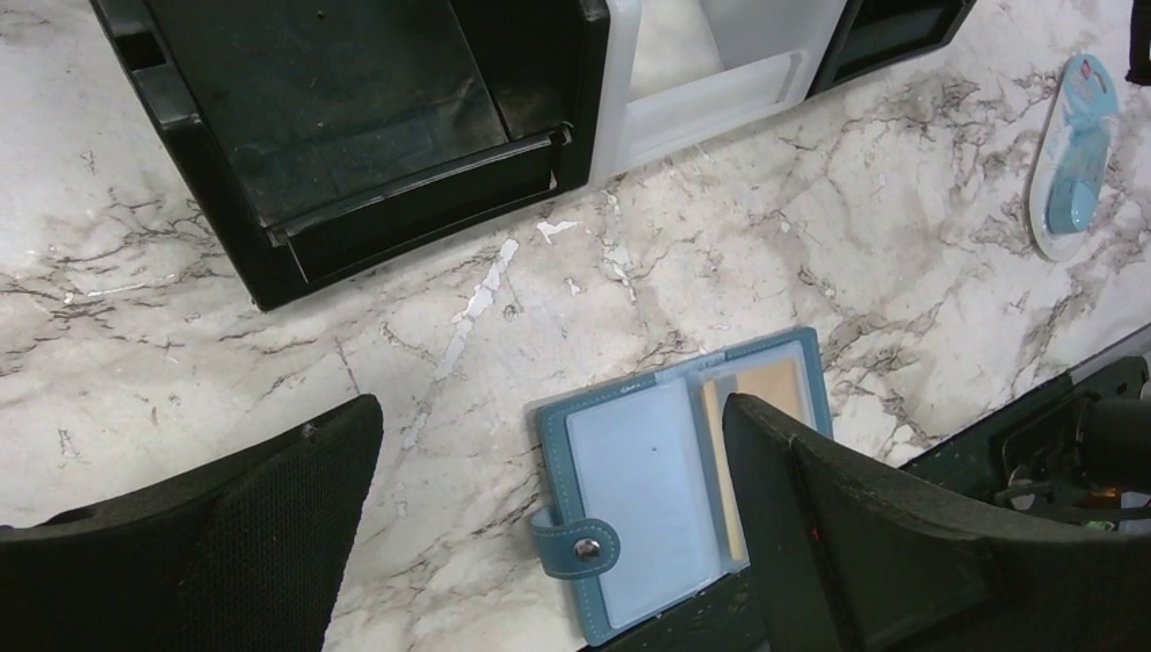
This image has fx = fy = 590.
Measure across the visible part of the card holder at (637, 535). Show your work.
Actual size ≈ 10.2 cm
Edges: (653, 373), (721, 576)
Apparent size = √((721 - 653)² + (576 - 373)²) = 214 px
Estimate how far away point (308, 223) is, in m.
0.162
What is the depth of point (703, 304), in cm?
28.0
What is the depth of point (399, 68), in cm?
21.7
